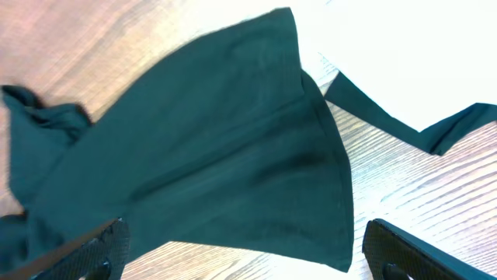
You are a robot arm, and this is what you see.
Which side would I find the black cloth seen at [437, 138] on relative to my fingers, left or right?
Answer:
right
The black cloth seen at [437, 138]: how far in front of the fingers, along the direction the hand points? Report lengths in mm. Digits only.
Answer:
191
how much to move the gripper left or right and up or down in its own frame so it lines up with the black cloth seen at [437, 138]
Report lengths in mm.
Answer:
219 to the right; 48 down
